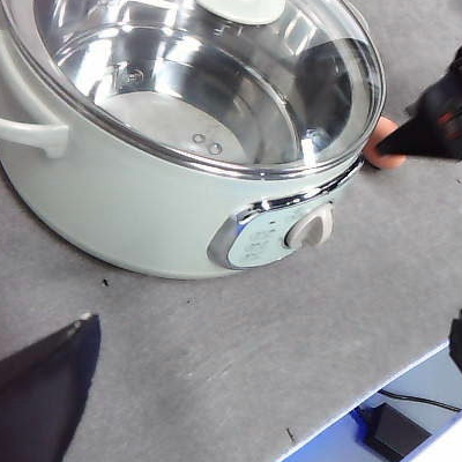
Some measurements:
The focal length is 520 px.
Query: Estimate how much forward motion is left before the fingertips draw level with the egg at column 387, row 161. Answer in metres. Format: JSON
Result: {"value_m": 0.389}
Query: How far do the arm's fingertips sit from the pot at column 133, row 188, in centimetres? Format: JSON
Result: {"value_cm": 16.8}
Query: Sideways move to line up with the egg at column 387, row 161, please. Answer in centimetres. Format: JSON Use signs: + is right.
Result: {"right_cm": 10.7}
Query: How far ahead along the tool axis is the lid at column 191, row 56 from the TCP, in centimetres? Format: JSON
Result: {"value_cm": 33.6}
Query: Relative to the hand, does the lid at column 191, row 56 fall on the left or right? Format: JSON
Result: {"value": "left"}
